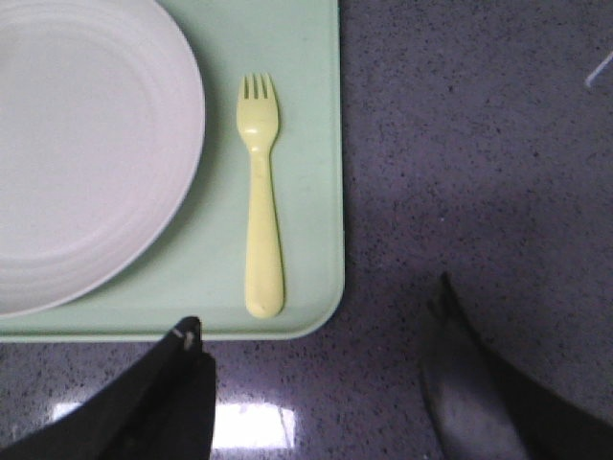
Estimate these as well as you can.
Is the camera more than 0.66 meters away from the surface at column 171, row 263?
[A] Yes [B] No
B

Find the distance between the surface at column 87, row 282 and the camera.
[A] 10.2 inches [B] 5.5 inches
A

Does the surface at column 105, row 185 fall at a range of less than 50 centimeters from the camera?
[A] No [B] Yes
B

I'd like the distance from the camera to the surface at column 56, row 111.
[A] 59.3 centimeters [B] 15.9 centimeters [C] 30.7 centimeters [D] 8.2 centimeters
C

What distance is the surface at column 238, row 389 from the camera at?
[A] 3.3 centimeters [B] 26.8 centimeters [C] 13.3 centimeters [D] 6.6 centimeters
B

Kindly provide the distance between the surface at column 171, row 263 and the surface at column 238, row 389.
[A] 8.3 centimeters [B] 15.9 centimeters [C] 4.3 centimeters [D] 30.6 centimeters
A

